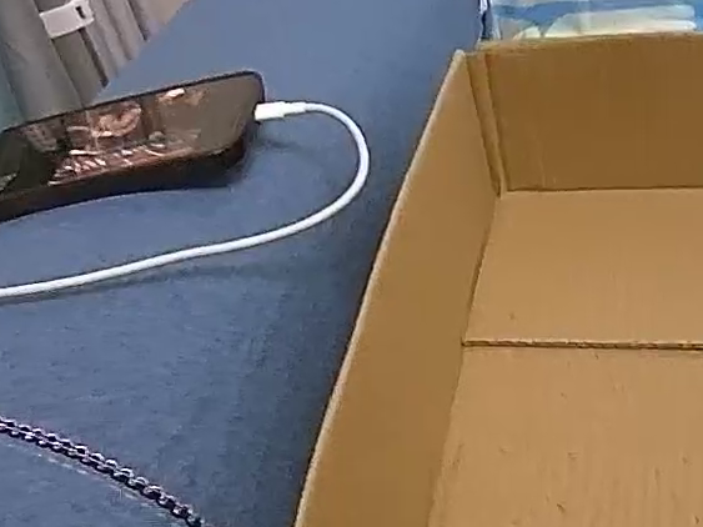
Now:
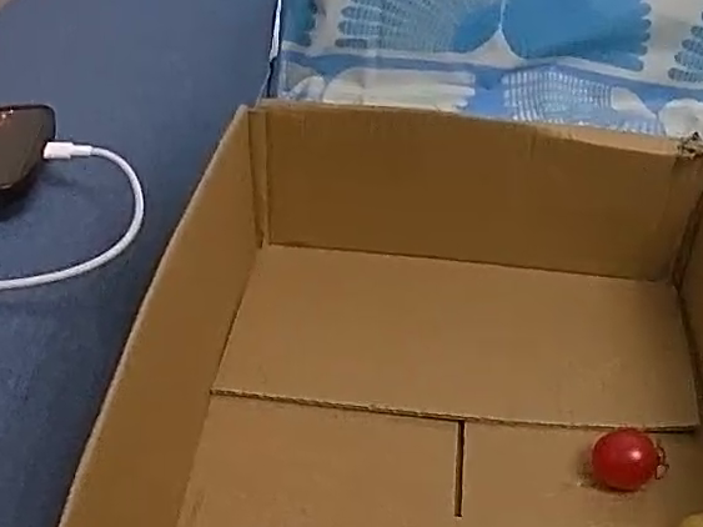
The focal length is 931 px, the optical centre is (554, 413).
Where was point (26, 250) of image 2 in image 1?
[248, 211]
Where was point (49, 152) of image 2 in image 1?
[261, 114]
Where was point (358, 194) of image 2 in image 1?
[594, 128]
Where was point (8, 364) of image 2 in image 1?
[240, 327]
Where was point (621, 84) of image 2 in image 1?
out of view
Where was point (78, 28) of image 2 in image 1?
[275, 0]
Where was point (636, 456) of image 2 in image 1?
out of view
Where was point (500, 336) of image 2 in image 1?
out of view
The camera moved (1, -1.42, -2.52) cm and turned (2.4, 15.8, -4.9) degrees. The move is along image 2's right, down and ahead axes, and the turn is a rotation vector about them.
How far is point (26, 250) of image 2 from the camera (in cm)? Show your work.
Same point in image 1: (248, 211)
Lens distortion: too large to triangulate
Depth by eye ~ 35.4 cm
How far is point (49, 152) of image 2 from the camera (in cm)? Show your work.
Same point in image 1: (261, 114)
Lens distortion: too large to triangulate
Depth by eye ~ 37.3 cm
